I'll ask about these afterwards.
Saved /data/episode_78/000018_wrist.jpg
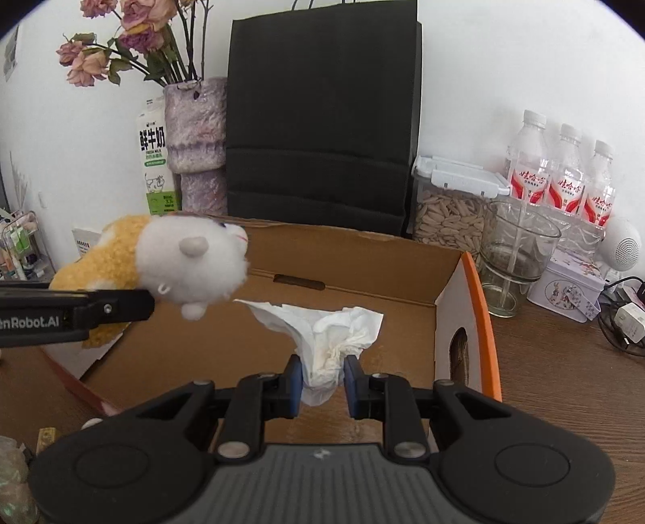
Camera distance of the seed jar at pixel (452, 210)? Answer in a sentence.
In this image, the depth of the seed jar at pixel (452, 210) is roughly 31.3 centimeters.
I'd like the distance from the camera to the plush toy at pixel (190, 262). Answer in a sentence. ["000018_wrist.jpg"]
From where the picture was taken, the plush toy at pixel (190, 262) is about 14.2 centimeters away.
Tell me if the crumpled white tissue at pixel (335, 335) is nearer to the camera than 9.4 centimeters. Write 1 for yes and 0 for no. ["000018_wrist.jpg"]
0
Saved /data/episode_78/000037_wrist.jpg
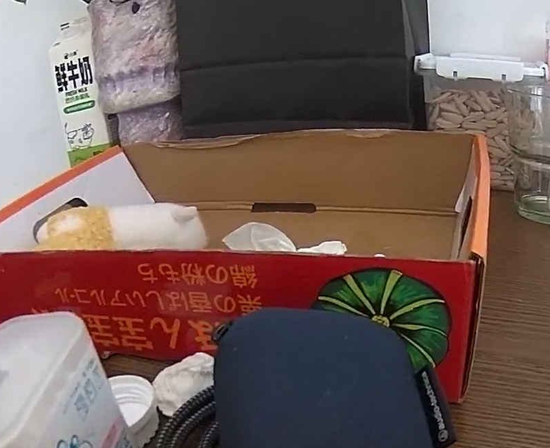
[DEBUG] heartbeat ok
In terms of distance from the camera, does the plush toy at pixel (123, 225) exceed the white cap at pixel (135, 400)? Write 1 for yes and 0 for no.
1
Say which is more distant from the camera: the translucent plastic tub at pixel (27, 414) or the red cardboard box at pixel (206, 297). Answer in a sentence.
Comparing the translucent plastic tub at pixel (27, 414) with the red cardboard box at pixel (206, 297), the object at greater depth is the red cardboard box.
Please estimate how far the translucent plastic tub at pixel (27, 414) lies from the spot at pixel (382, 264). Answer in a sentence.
Between the translucent plastic tub at pixel (27, 414) and the spot at pixel (382, 264), the distance is 12.8 centimeters.
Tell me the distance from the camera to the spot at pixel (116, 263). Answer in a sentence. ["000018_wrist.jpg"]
The z-distance from the camera to the spot at pixel (116, 263) is 14.3 centimeters.
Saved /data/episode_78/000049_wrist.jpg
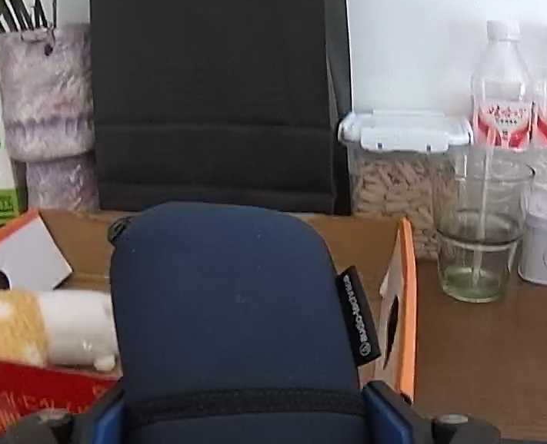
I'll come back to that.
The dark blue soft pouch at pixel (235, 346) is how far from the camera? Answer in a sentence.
The dark blue soft pouch at pixel (235, 346) is at a depth of 12.4 centimeters.
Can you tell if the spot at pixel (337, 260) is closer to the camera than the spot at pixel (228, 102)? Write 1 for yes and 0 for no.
1
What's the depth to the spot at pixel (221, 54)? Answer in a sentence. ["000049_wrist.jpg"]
The estimated depth of the spot at pixel (221, 54) from the camera is 51.6 centimeters.
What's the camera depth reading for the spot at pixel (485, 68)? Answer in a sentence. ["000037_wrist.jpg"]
From the lens, the spot at pixel (485, 68) is about 40.9 centimeters away.
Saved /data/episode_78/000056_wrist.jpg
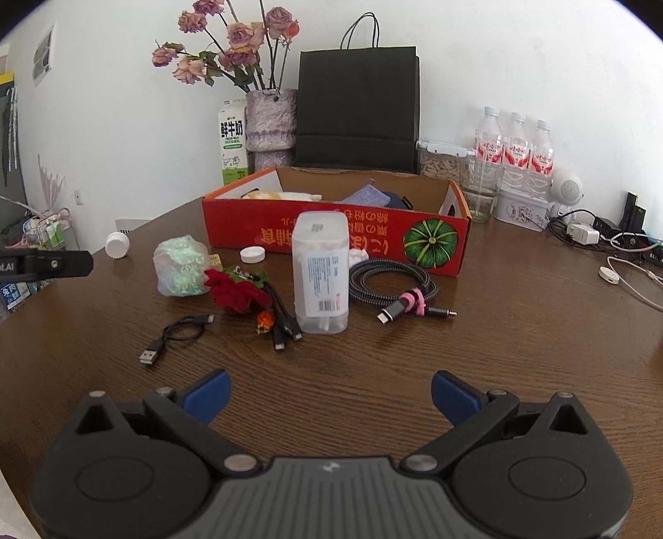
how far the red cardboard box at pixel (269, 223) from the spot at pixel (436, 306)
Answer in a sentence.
Between the red cardboard box at pixel (269, 223) and the spot at pixel (436, 306), the distance is 21.1 centimeters.
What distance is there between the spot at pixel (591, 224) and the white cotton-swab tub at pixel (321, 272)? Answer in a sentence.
The vector from the spot at pixel (591, 224) to the white cotton-swab tub at pixel (321, 272) has a length of 71.8 centimeters.
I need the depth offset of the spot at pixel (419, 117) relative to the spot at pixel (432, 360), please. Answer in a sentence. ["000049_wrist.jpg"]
The spot at pixel (419, 117) is farther from the camera than the spot at pixel (432, 360) by 18.0 centimeters.
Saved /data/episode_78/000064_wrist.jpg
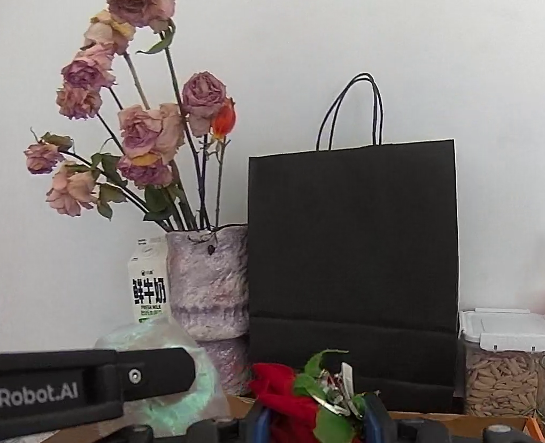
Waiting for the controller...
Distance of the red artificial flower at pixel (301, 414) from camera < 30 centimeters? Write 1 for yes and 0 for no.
1
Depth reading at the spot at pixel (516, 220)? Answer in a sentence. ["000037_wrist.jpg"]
In camera coordinates, the spot at pixel (516, 220) has a depth of 38.0 centimeters.
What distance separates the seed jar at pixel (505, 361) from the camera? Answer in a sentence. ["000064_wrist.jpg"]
The depth of the seed jar at pixel (505, 361) is 34.9 centimeters.
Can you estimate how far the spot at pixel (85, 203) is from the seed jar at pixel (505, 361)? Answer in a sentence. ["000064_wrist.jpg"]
Taking depth into account, the seed jar at pixel (505, 361) and the spot at pixel (85, 203) are 55.2 centimeters apart.
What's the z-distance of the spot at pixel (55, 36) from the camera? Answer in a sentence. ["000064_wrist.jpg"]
Along the camera's viewing axis, the spot at pixel (55, 36) is 88.3 centimeters out.
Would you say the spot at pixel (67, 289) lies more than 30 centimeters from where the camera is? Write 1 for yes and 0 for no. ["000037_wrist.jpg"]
0
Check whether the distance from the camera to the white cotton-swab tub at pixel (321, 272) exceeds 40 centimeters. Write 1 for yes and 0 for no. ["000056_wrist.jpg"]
0
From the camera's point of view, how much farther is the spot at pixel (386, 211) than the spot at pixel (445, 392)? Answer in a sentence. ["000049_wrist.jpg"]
Behind the spot at pixel (445, 392), at a greater camera distance, sits the spot at pixel (386, 211), by 17.9 centimeters.
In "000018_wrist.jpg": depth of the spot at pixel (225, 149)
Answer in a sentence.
From the lens, the spot at pixel (225, 149) is about 40.1 centimeters away.
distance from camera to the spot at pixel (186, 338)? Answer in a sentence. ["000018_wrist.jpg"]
Relative to the camera, the spot at pixel (186, 338) sits at a depth of 25.4 centimeters.
